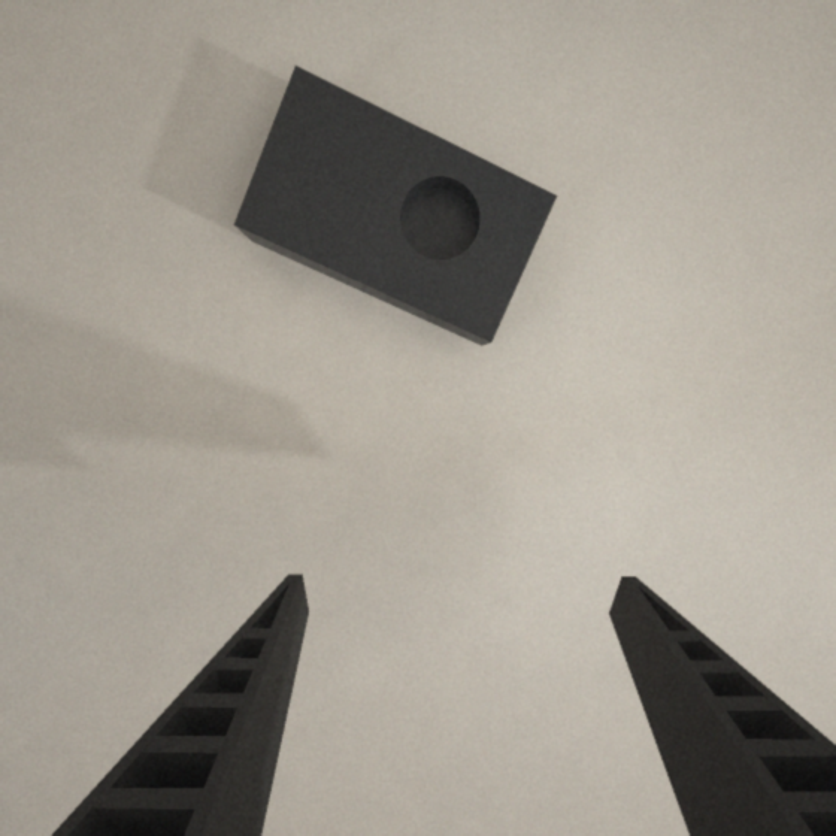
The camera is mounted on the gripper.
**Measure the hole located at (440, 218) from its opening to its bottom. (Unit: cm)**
0.7

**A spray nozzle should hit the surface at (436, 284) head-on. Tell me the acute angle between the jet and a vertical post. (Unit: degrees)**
0

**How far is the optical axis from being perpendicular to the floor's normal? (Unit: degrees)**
83

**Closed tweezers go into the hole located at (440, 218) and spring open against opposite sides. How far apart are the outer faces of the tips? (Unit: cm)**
2.0

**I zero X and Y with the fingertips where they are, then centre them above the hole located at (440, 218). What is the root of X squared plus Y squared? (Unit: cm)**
8.8

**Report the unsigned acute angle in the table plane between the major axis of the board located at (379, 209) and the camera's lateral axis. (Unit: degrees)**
24

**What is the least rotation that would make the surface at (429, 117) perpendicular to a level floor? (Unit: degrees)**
90

